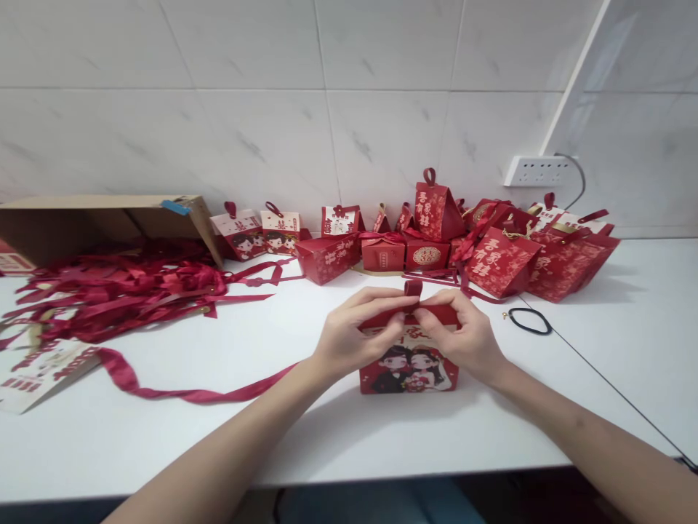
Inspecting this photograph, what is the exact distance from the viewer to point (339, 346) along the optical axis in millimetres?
199

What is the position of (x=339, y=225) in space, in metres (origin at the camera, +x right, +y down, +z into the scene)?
(-0.021, -0.119, 0.581)

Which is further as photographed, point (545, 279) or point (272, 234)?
point (272, 234)

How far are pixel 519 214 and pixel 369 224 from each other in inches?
13.80

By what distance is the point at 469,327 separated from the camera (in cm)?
19.4

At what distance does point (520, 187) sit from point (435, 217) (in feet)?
0.979

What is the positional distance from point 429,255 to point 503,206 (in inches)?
7.33

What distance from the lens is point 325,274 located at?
18.98 inches

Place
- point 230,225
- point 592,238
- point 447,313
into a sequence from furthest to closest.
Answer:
point 230,225
point 592,238
point 447,313

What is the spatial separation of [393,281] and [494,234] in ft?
0.760

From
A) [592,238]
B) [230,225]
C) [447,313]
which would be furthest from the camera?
[230,225]

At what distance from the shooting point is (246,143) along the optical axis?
538mm

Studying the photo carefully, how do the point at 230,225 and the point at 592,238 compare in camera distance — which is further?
the point at 230,225

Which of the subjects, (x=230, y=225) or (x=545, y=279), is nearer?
(x=545, y=279)

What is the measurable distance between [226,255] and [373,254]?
385mm

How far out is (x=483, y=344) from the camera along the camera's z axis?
189 millimetres

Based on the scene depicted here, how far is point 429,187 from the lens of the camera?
44.3 cm

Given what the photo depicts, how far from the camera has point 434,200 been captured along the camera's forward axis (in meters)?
0.443

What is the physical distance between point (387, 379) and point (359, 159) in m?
0.560

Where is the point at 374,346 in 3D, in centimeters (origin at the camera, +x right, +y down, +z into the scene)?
(2.3, 9.7, 19.8)

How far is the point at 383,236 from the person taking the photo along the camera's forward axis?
49.3 cm

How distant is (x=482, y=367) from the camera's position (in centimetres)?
18.6

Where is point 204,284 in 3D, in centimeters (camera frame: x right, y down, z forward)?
(-27.5, 5.8, 49.2)
